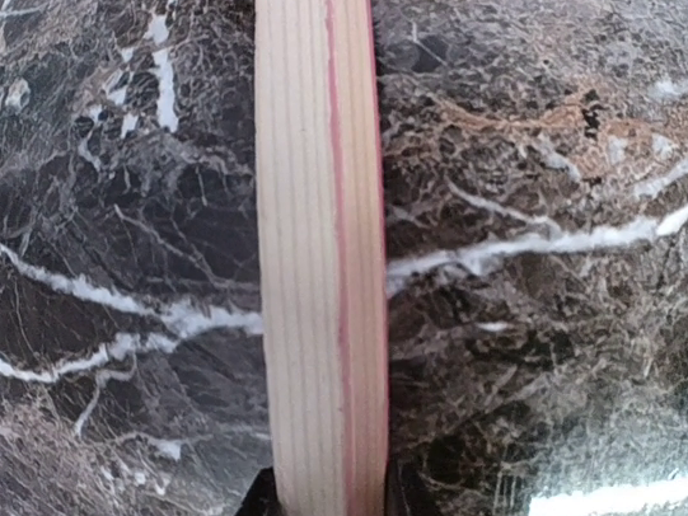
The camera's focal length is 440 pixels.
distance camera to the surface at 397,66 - 9.3 centimetres
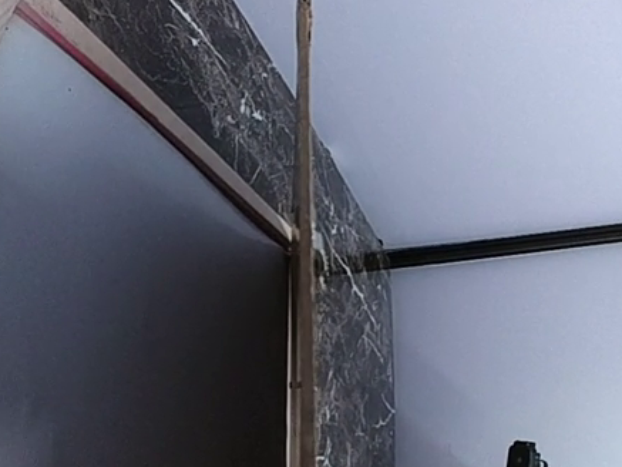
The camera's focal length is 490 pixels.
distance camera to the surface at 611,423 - 74.9 centimetres
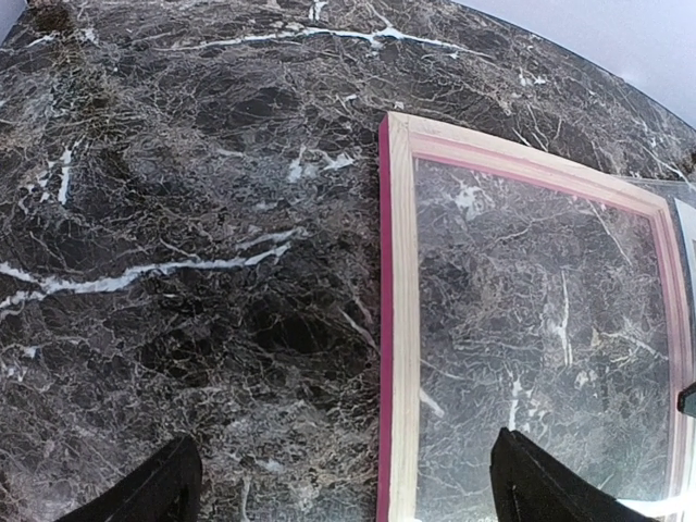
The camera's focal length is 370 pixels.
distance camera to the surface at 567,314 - 23.9 centimetres
